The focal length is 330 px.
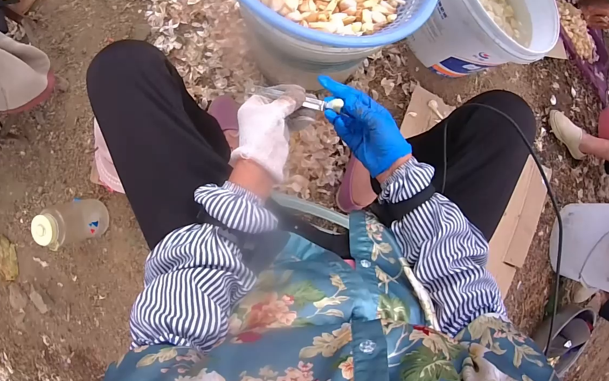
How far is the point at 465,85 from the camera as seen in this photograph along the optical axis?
33.67 inches

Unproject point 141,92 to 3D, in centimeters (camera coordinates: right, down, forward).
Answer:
(-19.6, -12.0, 35.6)

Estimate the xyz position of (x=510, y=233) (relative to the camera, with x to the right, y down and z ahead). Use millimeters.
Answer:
(656, 137, 901)

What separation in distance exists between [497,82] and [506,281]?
2.086 feet

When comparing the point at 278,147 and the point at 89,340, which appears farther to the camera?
the point at 89,340

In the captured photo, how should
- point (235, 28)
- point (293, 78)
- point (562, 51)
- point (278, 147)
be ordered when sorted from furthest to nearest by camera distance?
point (562, 51), point (235, 28), point (293, 78), point (278, 147)

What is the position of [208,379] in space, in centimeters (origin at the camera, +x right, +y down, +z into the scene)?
(-6.8, 14.1, 21.1)

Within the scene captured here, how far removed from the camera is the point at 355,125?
44.9cm

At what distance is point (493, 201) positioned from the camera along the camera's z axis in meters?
0.45

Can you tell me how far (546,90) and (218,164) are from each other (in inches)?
46.51

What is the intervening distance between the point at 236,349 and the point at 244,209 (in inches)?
6.44

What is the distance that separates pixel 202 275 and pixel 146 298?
0.223 feet

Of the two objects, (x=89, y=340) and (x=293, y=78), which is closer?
(x=293, y=78)

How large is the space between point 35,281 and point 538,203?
160.7 cm

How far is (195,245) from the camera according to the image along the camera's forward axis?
352 mm

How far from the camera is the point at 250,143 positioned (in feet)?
1.23

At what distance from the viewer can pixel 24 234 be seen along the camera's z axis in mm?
714

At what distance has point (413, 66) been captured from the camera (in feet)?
2.72

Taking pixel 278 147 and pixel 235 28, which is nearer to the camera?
pixel 278 147

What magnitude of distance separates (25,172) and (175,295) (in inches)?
31.53

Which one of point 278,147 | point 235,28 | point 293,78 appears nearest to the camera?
point 278,147

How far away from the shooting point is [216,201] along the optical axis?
360 mm

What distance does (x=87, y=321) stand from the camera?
75.6cm
